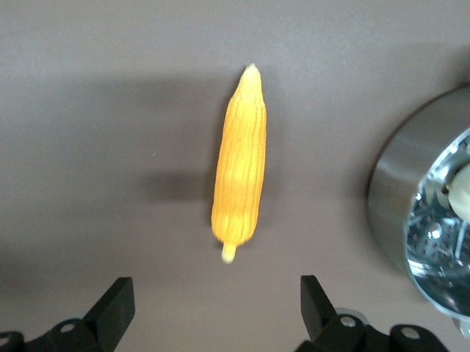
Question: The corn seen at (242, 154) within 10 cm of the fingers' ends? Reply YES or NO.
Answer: NO.

